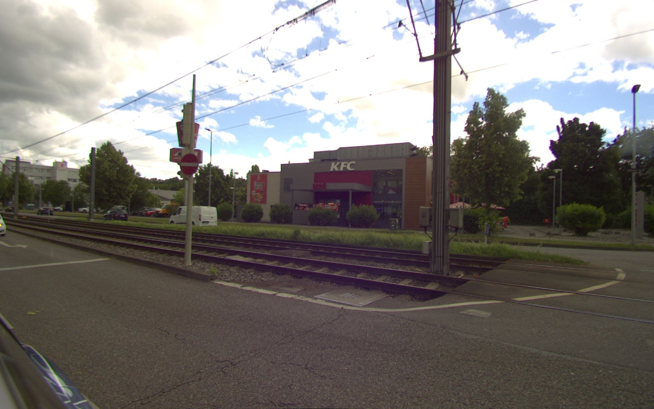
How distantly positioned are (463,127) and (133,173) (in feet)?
171

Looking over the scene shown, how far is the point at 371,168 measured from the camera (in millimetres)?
39623

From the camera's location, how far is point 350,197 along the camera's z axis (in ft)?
115

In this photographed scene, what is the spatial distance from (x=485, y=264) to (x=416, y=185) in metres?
29.0

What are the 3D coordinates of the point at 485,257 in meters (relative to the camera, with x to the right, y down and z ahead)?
(4.88, 1.58, 10.14)

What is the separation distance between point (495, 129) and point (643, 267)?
557 inches

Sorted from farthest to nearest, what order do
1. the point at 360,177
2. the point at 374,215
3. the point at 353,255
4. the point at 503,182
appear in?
the point at 360,177 > the point at 374,215 > the point at 503,182 > the point at 353,255

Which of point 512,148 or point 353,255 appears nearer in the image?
point 353,255

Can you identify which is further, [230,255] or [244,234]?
[244,234]

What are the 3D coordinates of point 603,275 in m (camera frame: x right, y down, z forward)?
(5.80, 1.44, 7.00)

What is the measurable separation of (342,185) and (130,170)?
40.6 meters

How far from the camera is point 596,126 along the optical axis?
40.7m

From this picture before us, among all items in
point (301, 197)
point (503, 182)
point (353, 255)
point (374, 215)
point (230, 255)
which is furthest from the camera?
point (301, 197)

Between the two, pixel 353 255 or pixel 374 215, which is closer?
pixel 353 255

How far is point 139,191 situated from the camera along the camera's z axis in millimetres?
64719

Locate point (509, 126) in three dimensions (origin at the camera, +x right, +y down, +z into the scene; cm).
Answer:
(1140, -453, 2071)

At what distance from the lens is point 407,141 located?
3916cm

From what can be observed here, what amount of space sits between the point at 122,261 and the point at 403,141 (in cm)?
3484

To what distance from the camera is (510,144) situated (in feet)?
70.7

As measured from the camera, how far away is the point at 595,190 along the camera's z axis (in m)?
40.4

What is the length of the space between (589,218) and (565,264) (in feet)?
65.3

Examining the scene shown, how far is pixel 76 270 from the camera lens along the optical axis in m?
7.78

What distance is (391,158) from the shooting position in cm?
3832
